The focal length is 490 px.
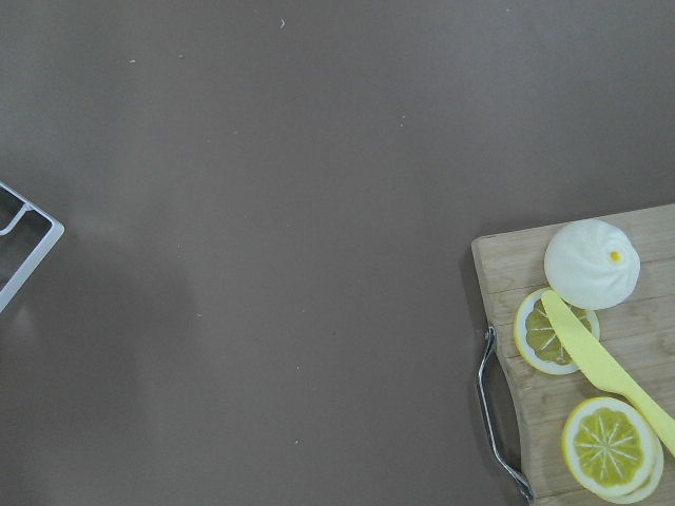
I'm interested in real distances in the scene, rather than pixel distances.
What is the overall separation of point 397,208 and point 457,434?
163 millimetres

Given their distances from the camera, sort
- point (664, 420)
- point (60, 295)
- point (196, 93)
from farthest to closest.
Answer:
point (196, 93) → point (60, 295) → point (664, 420)

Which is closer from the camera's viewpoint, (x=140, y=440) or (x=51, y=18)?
(x=140, y=440)

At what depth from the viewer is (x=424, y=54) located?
38.5 centimetres

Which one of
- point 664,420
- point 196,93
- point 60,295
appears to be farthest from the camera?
point 196,93

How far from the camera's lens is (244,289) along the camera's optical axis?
1.138 feet

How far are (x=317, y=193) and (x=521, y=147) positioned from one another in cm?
15.9

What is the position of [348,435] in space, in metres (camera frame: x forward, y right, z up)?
(0.330, 0.007, -0.121)

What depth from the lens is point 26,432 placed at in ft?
1.066

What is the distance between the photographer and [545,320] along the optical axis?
32.9 centimetres

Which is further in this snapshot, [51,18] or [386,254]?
[51,18]

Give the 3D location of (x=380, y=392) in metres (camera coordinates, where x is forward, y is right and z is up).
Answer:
(0.336, 0.029, -0.094)

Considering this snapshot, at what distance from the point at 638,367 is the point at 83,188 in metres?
0.408

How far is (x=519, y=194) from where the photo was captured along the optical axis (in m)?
0.365

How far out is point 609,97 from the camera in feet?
1.255

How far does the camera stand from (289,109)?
37.3 centimetres

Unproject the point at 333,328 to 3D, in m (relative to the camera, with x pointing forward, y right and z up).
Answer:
(0.343, -0.003, -0.051)

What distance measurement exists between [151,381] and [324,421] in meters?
0.121

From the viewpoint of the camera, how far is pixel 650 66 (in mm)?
389

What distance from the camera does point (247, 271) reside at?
34.9 cm

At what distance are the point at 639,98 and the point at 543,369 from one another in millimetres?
231

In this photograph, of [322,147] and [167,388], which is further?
[322,147]

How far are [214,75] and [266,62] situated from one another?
41mm
